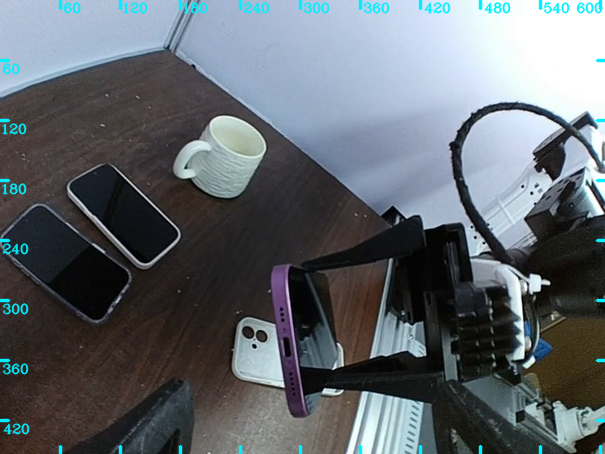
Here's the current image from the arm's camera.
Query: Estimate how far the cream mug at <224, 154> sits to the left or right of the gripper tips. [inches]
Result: 5 inches to the left
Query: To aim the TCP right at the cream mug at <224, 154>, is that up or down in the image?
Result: up
